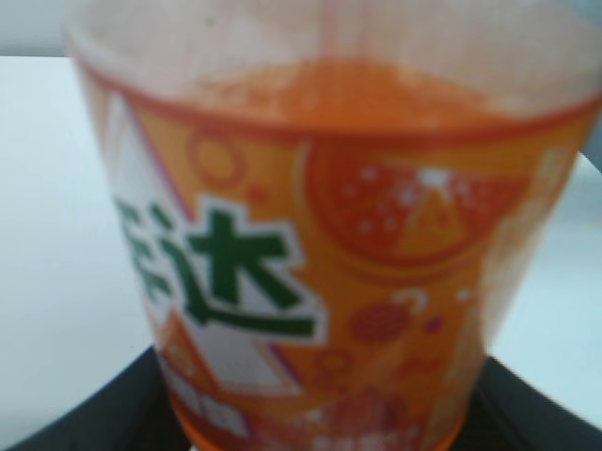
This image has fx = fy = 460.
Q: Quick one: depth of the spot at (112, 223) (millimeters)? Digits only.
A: 244
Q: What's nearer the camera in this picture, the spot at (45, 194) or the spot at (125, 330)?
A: spot at (125, 330)
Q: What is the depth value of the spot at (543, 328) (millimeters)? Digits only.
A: 198
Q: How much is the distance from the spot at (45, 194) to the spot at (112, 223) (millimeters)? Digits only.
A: 49
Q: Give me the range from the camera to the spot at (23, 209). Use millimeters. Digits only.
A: 251
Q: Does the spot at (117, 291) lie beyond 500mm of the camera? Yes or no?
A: no
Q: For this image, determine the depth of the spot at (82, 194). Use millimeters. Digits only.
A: 263
